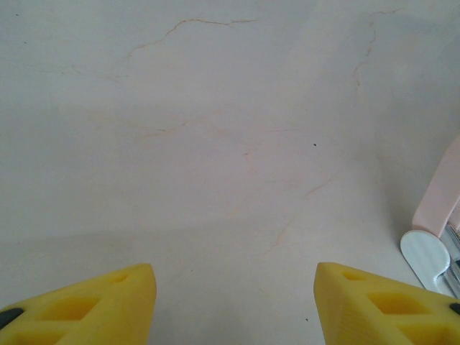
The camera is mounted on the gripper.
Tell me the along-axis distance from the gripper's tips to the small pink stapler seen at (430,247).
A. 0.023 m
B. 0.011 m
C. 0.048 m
C
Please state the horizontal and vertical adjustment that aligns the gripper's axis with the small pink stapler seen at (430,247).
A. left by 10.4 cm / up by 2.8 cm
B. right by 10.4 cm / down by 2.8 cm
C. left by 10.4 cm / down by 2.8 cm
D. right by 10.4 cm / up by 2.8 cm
B
